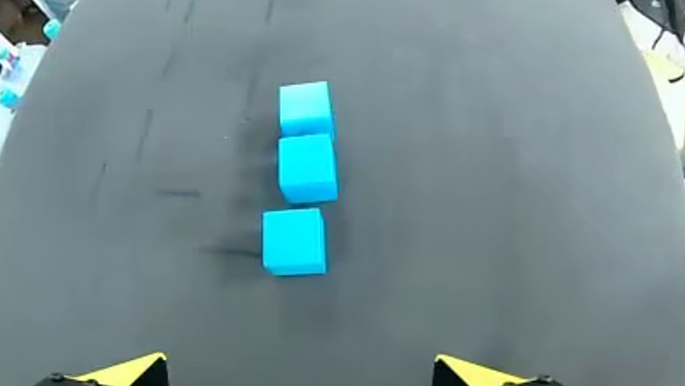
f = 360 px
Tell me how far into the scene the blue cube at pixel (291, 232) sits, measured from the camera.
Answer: 18.9 cm
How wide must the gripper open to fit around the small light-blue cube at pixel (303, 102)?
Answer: 3.1 cm
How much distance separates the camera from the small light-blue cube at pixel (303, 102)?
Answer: 21.1 cm
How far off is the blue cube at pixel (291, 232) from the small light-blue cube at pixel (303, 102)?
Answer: 8.1 cm
